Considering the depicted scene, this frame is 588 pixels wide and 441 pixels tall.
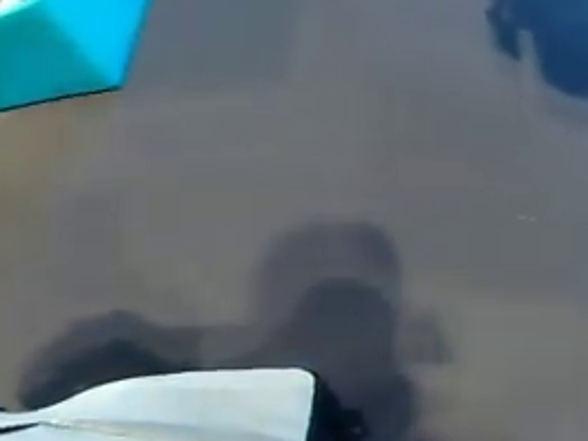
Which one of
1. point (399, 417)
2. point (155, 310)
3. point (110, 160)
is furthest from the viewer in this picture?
point (110, 160)

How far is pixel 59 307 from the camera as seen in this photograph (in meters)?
0.352

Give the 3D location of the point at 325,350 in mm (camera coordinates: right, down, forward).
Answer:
(21, 90, 321)

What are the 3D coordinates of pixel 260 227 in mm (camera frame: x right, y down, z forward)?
(-24, 4, 346)

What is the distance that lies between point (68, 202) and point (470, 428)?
0.368 metres

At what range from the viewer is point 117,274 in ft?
1.153

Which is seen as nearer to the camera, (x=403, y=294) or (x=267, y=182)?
(x=403, y=294)

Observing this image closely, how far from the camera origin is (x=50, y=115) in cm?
39.5

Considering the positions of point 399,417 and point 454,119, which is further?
point 454,119

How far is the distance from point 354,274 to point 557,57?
26.5 centimetres

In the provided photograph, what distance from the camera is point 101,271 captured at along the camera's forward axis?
0.354 m

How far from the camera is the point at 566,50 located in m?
0.358

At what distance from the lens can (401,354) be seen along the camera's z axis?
315 mm

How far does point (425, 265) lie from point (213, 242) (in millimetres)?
155

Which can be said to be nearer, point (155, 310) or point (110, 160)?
point (155, 310)

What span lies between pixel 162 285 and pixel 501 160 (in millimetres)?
273

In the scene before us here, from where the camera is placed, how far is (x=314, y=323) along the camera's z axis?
327 mm

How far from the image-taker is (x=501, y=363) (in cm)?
30.5

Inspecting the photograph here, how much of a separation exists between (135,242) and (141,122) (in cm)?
10.1

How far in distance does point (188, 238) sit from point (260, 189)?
2.51 inches

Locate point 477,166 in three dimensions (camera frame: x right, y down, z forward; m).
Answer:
(0.135, -0.045, 0.340)

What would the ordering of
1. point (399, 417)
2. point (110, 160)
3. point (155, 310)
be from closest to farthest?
1. point (399, 417)
2. point (155, 310)
3. point (110, 160)

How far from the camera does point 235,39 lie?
1.268ft
